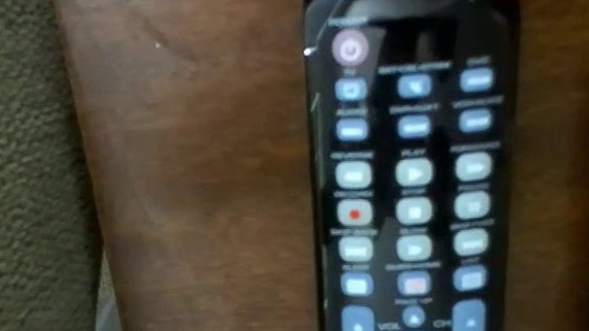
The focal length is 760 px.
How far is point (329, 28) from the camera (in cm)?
17.3
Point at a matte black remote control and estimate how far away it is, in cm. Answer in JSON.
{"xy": [410, 18], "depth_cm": 16.9}
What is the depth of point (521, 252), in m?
0.216
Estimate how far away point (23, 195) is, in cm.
19.1
